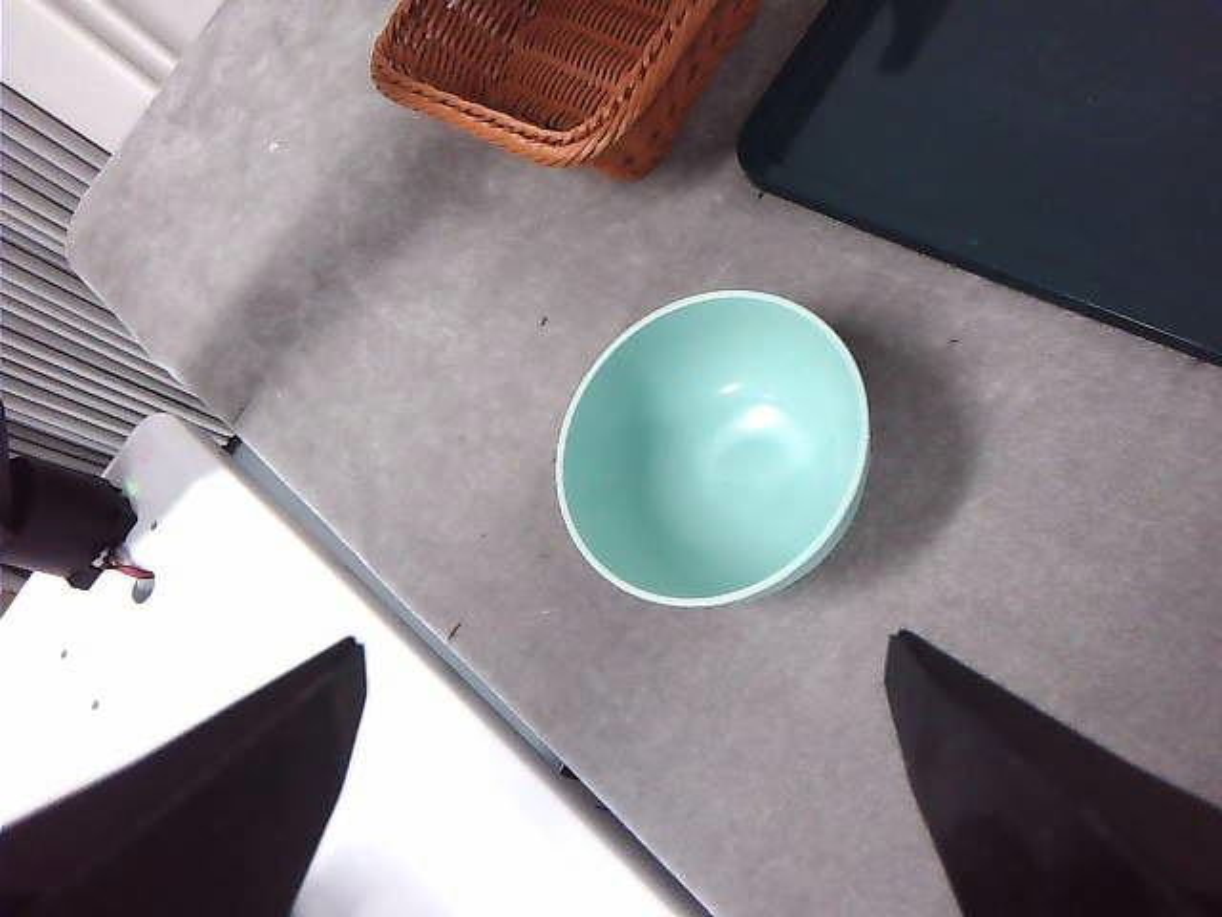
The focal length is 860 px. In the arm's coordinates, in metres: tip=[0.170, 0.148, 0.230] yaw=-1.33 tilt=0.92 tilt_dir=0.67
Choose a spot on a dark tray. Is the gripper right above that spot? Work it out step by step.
Dark tray: at (1032, 134)
Where the gripper would land: (922, 779)
Offset right in the image ≈ 0.077 m
Offset up in the image ≈ 0.238 m
Image right, in the arm's axes = (cos(yaw), sin(yaw)) = (cos(-1.33), sin(-1.33)) = (0.238, -0.971)
Image up, in the arm's axes = (-sin(yaw), cos(yaw)) = (0.971, 0.238)
Move = offset right × image right + offset up × image up = 0.077 × (0.238, -0.971) + 0.238 × (0.971, 0.238) = (0.249, -0.018) m
Goal = tip + move = (0.170, 0.148) + (0.249, -0.018) = (0.419, 0.130) m
Distance to move = √(0.249² + (-0.018)²) = 0.250 m
Lined up (within 0.02 m)? 0.250 ≥ 0.02, so no
